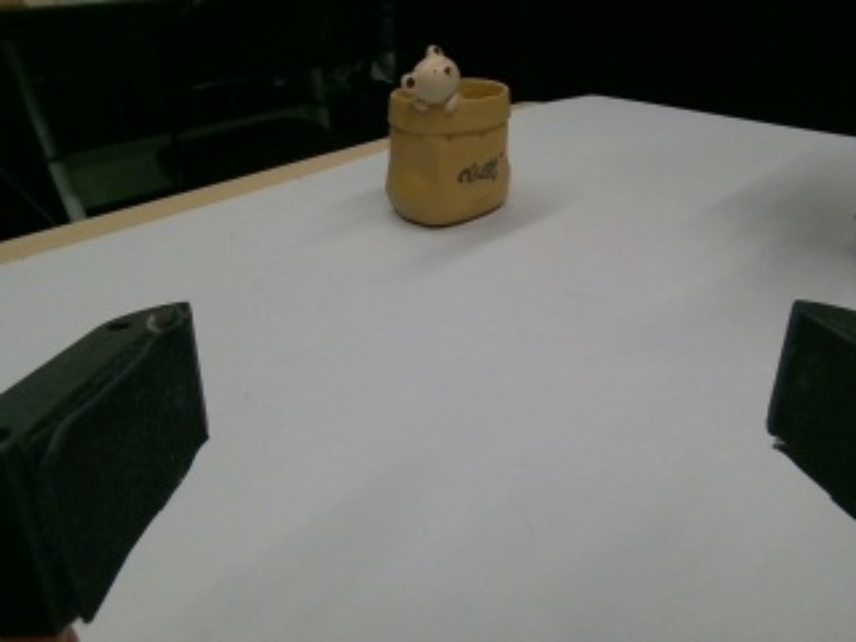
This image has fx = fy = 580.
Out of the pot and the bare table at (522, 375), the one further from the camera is the pot.
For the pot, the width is 7.5cm.
